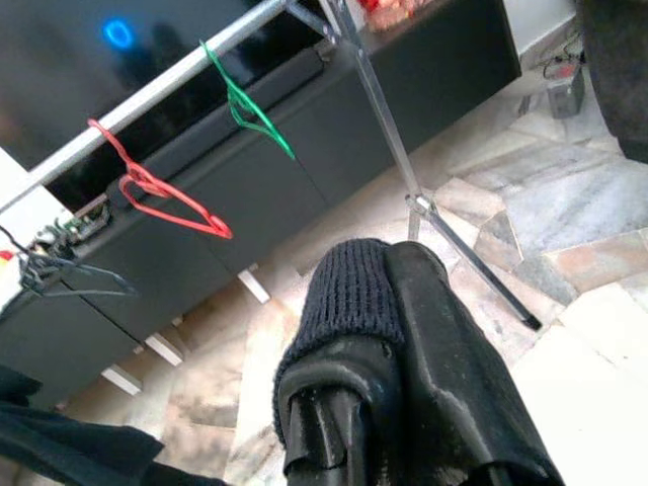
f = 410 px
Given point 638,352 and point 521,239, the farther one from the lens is point 521,239.
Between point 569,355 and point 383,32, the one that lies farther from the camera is point 383,32.
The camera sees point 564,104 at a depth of 134 centimeters.
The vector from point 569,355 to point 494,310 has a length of 19 centimeters.
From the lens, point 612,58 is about 93 centimeters away.
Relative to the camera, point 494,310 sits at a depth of 98 centimeters.
